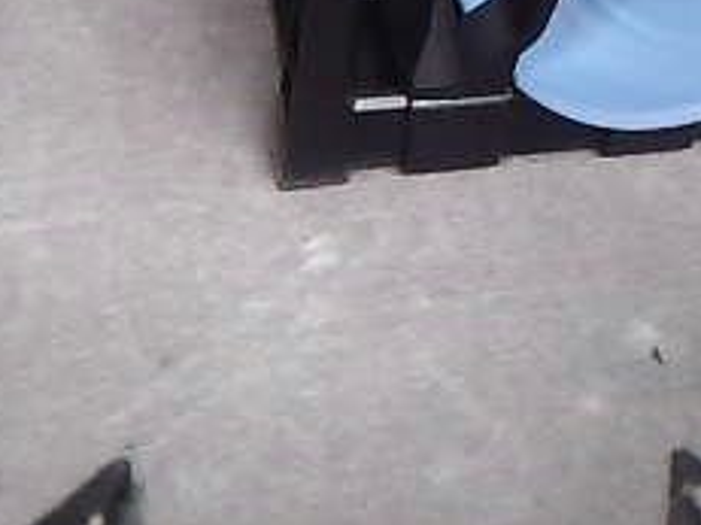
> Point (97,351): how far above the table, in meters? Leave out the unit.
0.000
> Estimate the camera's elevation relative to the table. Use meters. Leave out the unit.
0.278
